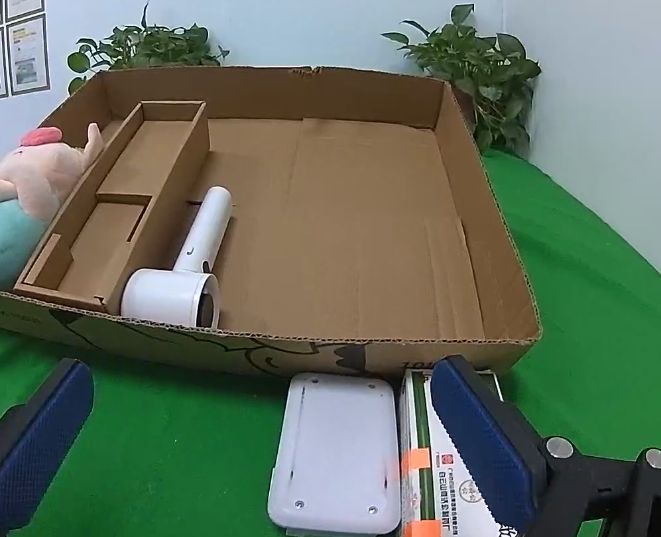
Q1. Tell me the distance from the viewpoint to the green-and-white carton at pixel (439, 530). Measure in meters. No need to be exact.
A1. 0.15

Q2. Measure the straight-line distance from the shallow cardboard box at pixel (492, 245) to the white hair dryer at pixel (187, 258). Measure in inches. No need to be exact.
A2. 9

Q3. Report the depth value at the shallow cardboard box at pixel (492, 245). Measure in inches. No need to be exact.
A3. 12

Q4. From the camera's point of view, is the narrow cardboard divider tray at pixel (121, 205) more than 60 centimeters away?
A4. no

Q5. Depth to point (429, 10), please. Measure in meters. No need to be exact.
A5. 1.06

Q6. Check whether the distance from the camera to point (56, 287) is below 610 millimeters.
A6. yes

